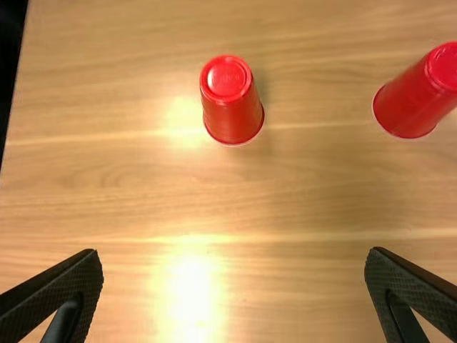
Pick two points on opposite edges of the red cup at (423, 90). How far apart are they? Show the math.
Physical size ≈ 7.5 cm
Opposite edges: (408, 69), (442, 117)
Size in the image = √((442 − 408)² + (117 − 69)²) = 59 px
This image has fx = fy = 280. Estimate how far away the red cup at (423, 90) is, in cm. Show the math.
Depth = focal length × physical size / size in the image = 280 × 7.5 / 59 = 35.6 cm
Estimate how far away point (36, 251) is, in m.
0.41
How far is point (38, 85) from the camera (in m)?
0.47
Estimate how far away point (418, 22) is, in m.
0.44
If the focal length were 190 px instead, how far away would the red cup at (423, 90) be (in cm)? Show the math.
Depth = focal length × physical size / size in the image = 190 × 7.5 / 59 = 24.2 cm
